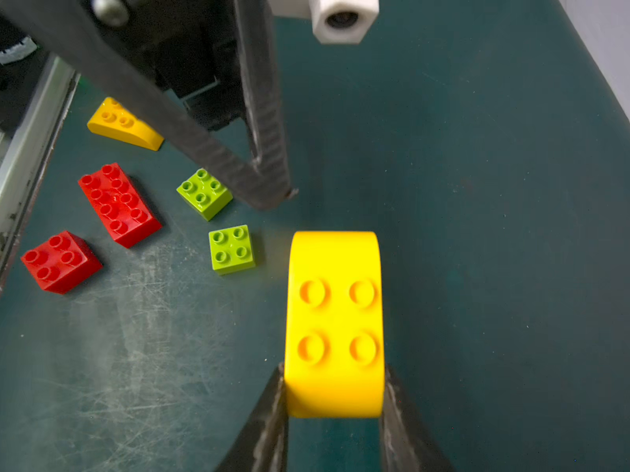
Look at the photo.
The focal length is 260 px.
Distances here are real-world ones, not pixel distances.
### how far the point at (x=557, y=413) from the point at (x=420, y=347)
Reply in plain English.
I'd say 13.6 cm.

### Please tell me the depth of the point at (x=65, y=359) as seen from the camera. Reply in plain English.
Roughly 20.8 cm.

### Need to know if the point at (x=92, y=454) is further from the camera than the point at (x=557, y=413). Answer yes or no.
No.

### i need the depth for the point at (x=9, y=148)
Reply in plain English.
The depth is 25.6 cm.

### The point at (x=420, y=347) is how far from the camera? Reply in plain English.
The depth is 24.1 cm.

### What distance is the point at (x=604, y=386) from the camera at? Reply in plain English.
The point at (x=604, y=386) sits about 24.8 cm away.

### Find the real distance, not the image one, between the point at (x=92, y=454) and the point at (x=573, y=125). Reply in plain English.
Roughly 64.4 cm in a straight line.

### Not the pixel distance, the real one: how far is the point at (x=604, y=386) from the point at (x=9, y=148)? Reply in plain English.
Looks like 60.4 cm.

